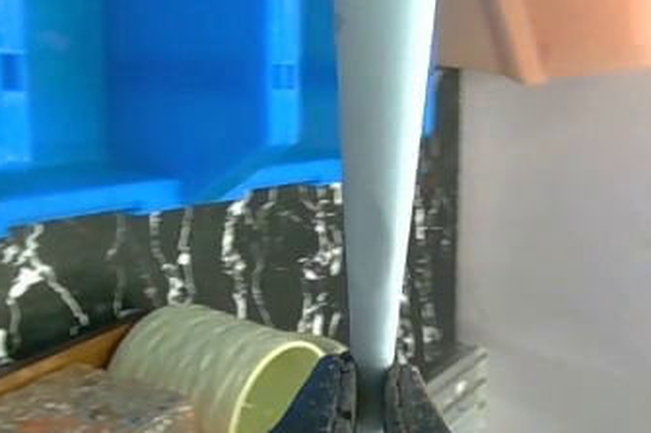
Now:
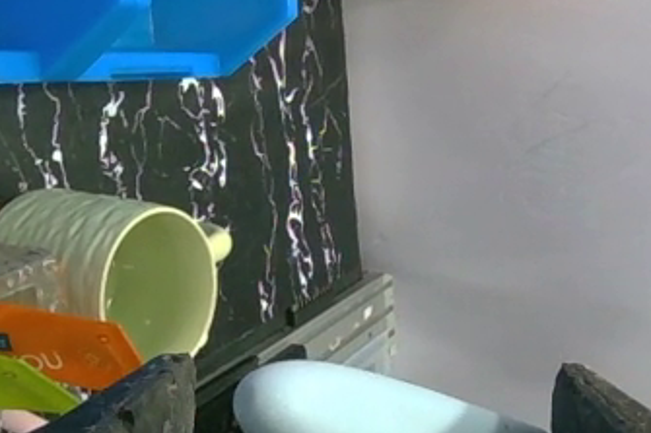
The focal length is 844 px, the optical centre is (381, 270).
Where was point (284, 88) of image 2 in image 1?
hidden
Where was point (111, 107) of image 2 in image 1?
[237, 207]
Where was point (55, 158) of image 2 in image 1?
[181, 261]
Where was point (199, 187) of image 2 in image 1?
[312, 277]
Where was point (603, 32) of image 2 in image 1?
out of view
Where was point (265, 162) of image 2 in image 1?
hidden
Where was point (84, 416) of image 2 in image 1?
on the gripper
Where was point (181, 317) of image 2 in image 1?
out of view
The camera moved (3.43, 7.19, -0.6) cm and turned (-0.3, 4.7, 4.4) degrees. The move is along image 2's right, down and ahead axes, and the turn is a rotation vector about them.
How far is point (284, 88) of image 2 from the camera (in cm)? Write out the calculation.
Match in image 1: hidden, so can't triangulate
Depth by eye ≈ 73.9 cm
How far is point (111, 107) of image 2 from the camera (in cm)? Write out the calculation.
Match in image 1: (237, 207)
Lens distortion: small
Corrected for the turn = (237, 207) rotated by (0.3, -4.7, -4.4) degrees = (160, 216)
Parallax in y = 216 - 107 = 109 px
Pixels from centre = 216 - 270 = -54 px
Depth = (focal length * move down - pixels from centre * move ahead) / parallax = (844 * 7.19 - (-54) * (-0.6)) / 109 = (6068.36 - 32.4) / 109 = 6035.96 / 109 = 55.4 cm
